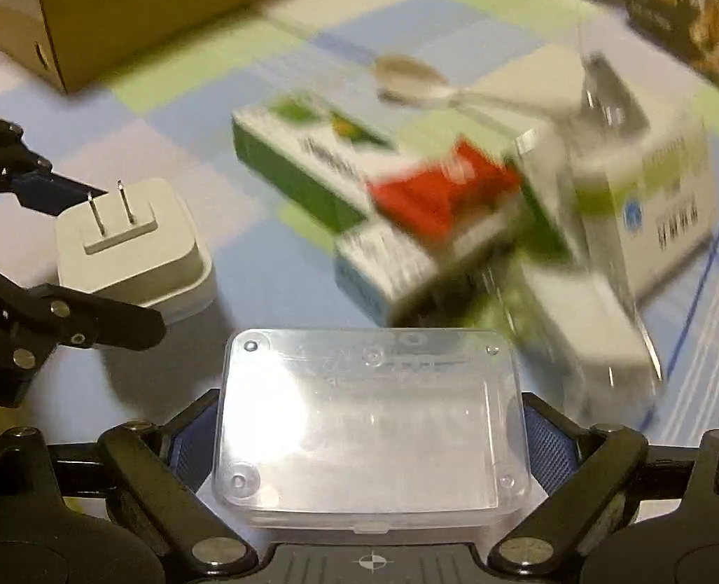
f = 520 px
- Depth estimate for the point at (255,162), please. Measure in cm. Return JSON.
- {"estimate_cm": 29.7}
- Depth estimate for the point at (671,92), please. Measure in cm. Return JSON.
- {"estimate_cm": 41.7}
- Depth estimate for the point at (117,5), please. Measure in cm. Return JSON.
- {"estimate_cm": 33.8}
